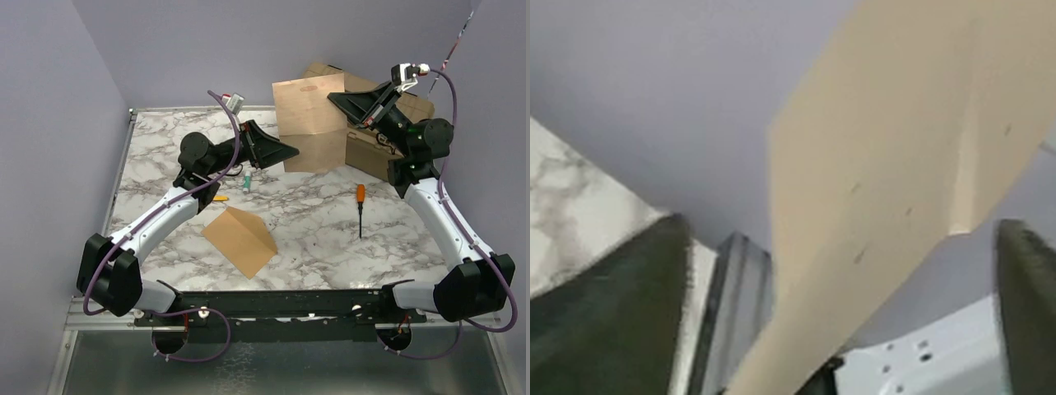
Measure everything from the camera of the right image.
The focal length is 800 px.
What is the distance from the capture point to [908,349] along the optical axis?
559 mm

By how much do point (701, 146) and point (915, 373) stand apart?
36.5 cm

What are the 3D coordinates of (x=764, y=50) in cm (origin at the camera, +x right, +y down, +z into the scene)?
(-2.6, -13.8, 74.9)

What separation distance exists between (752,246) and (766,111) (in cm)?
16.4

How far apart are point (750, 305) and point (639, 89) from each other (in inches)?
9.41

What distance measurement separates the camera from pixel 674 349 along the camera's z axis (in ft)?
0.454

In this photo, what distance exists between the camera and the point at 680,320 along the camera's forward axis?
141 millimetres

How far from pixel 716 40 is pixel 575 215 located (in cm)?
20.1

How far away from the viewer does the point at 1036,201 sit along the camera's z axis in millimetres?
817

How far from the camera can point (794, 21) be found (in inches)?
28.73

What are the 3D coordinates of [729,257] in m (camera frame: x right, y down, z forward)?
(-0.063, 0.060, 0.845)

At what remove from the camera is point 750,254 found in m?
0.871

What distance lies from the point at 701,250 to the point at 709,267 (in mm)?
19

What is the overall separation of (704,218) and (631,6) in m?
0.240

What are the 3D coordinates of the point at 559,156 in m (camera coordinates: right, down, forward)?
(-0.211, -0.039, 0.757)

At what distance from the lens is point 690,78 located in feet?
2.530

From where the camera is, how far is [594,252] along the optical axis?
0.714 meters

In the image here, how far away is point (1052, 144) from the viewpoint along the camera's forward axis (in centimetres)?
42.4
